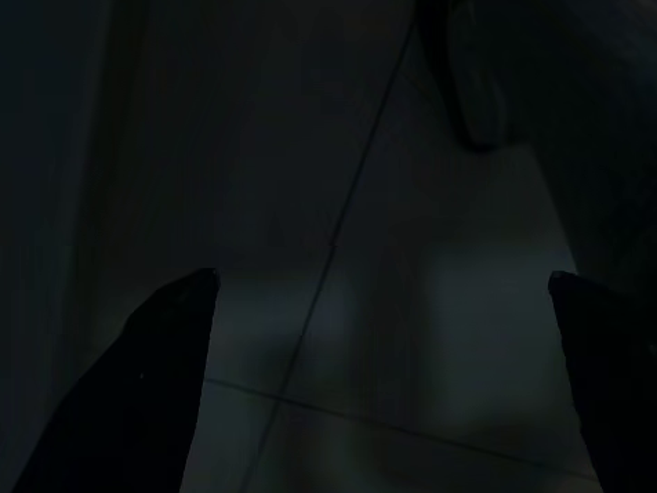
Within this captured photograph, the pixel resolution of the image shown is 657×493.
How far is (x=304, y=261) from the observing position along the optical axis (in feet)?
1.956

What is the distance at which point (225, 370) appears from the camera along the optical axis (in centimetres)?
64.9

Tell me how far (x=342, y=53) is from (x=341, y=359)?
33.0 centimetres

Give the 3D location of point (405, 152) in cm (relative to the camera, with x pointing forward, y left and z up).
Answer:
(55.0, -7.7, 9.5)

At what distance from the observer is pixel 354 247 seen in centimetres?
58.2

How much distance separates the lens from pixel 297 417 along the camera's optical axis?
25.70 inches

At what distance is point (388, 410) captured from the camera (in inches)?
25.73

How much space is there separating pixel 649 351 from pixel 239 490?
27.99 inches

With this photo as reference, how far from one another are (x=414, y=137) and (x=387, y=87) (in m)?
0.056

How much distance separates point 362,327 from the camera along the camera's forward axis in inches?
24.15

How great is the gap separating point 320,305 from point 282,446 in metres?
0.193

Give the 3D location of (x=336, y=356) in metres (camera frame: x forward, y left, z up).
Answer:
(0.627, -0.009, -0.123)

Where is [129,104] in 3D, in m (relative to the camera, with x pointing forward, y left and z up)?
(0.516, 0.187, 0.134)

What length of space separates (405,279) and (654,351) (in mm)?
518

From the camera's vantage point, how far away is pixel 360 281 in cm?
59.4

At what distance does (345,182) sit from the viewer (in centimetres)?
56.6

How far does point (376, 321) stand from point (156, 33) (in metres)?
0.364

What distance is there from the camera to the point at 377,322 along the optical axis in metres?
0.610
